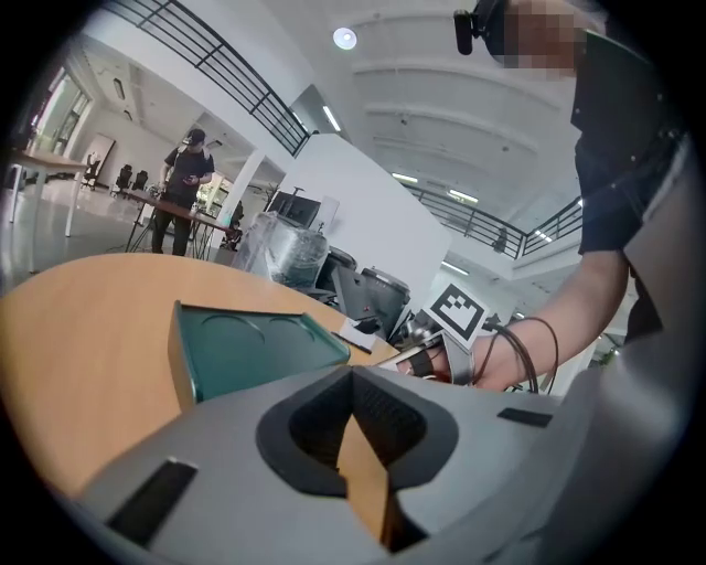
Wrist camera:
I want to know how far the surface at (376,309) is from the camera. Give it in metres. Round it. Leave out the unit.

1.78

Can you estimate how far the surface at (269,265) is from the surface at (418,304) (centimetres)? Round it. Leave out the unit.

217

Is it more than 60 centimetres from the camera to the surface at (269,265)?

yes

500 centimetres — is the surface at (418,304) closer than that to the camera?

yes

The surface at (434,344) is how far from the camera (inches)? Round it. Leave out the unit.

6

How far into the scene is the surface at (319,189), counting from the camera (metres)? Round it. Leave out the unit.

3.48

